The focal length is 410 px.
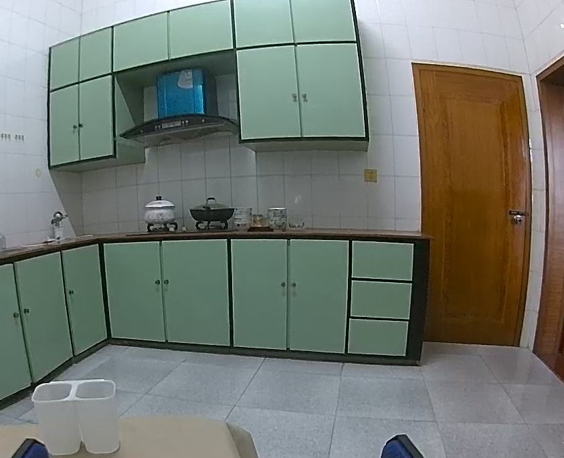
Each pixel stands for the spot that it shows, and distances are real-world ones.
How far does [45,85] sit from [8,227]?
1.259 metres

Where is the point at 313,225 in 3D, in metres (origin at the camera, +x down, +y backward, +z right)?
(-0.028, -3.012, 0.229)

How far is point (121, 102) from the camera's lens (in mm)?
2863

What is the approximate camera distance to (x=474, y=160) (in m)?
2.794

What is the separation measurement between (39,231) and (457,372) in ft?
10.188

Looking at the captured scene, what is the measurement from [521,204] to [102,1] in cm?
393.2

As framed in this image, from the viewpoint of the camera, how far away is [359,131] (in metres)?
2.476

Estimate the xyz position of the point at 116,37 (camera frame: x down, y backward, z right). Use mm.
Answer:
(-1531, -2719, -1154)

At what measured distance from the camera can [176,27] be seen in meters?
2.634

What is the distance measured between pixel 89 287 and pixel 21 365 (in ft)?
2.665

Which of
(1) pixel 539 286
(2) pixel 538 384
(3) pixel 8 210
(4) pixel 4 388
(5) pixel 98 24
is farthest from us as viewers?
(5) pixel 98 24

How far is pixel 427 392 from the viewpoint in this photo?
79.86 inches

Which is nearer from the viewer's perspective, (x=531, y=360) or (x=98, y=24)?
(x=531, y=360)

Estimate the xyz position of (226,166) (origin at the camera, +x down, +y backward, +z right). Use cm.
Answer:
(-48.0, -310.4, -40.8)

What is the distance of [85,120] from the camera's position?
9.190 ft

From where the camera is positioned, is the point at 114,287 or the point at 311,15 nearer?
the point at 311,15

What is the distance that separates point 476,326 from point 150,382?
2.368m

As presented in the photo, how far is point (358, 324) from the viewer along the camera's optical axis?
244.2cm

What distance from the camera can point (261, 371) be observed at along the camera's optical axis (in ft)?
7.607

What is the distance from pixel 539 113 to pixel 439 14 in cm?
104.2

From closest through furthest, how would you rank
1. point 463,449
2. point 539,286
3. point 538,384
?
point 463,449, point 538,384, point 539,286

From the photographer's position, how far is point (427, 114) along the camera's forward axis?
2.834 m

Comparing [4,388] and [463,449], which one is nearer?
[463,449]
